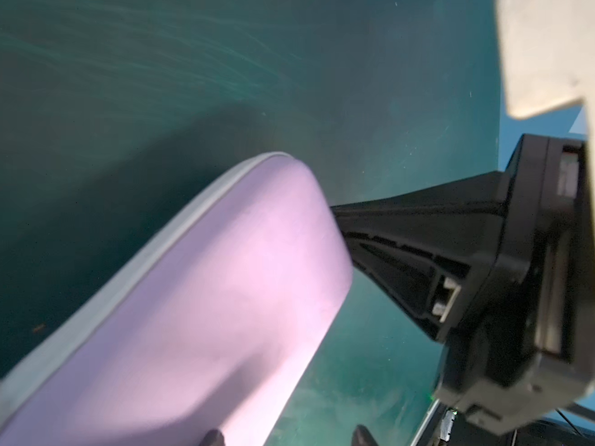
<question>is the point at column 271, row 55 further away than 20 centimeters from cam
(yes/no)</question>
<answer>no</answer>
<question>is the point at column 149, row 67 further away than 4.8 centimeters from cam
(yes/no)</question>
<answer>yes</answer>
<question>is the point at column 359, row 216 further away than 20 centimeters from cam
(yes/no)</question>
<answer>no</answer>
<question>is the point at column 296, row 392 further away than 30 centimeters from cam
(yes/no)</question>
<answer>no</answer>
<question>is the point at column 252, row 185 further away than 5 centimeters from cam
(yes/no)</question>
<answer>yes</answer>
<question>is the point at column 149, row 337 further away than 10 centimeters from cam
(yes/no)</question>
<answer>no</answer>
